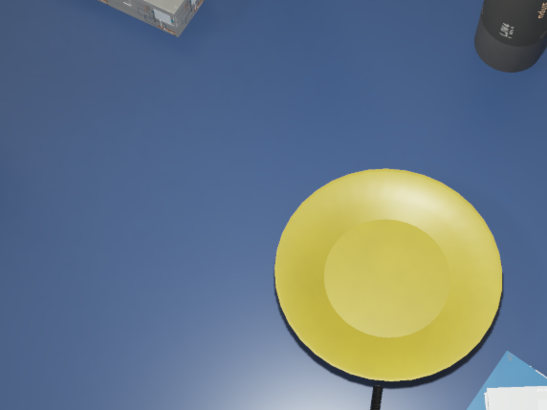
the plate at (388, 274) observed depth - 81.8 cm
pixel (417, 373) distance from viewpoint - 76.9 cm
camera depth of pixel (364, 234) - 83.3 cm
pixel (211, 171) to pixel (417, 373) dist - 23.7 cm
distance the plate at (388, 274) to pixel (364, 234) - 3.9 cm
